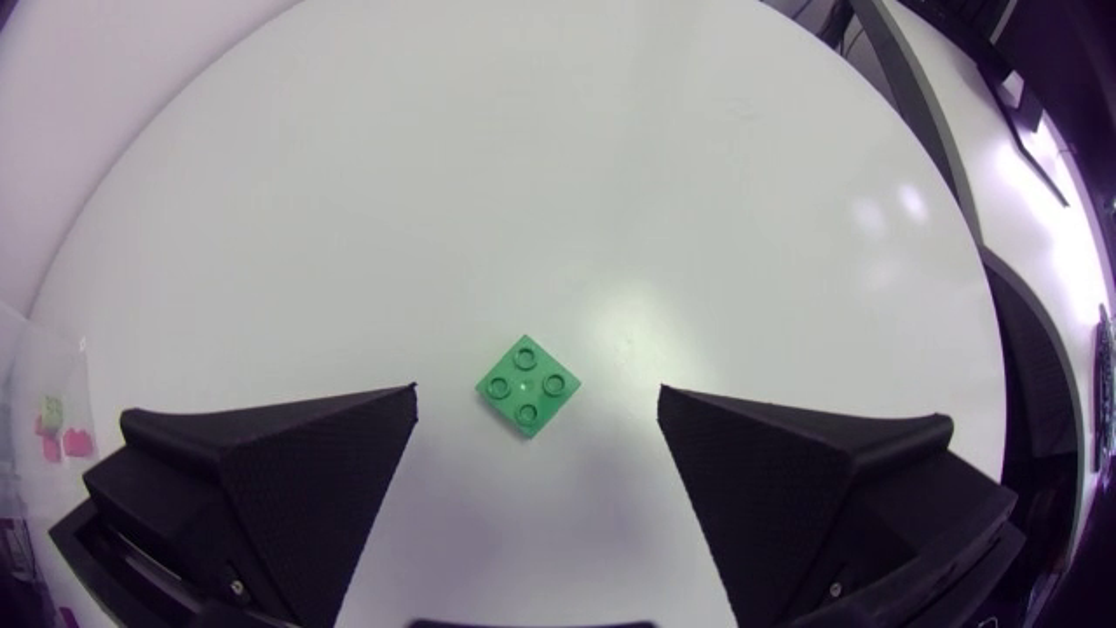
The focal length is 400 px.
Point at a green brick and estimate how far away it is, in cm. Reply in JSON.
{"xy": [529, 384], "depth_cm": 15.7}
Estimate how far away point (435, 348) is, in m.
0.183
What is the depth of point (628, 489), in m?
0.160
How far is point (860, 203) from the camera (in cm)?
19.6
